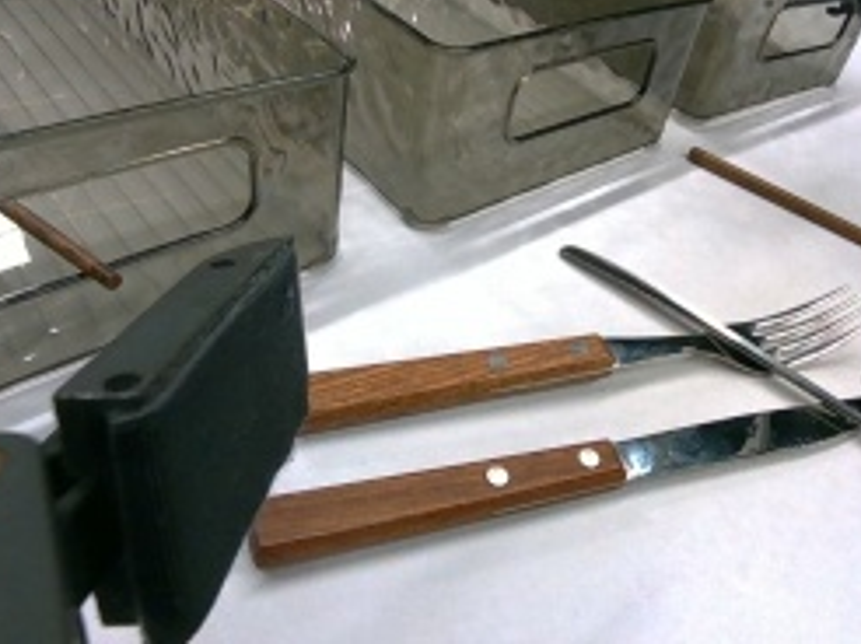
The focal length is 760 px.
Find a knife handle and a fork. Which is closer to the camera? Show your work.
Knife handle: at (334, 519), depth ≈ 18.5 cm
Fork: at (397, 390), depth ≈ 21.7 cm
Compare the depths: 18.5 < 21.7
Closer to the camera: knife handle
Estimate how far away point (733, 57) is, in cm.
37.9
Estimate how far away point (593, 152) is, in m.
0.338
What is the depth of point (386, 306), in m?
0.255
